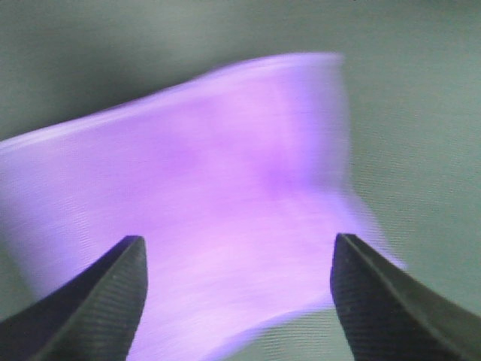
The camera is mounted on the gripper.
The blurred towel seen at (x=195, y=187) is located 107 millimetres from the end effector's fingertips.
